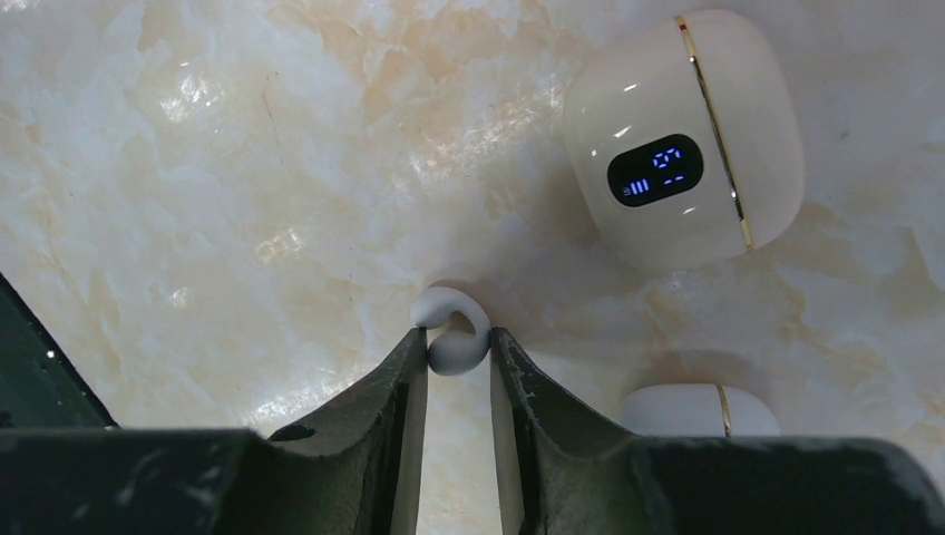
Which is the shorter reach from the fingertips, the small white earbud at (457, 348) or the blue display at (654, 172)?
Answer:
The small white earbud.
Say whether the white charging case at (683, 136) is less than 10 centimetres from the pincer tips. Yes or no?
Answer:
Yes.
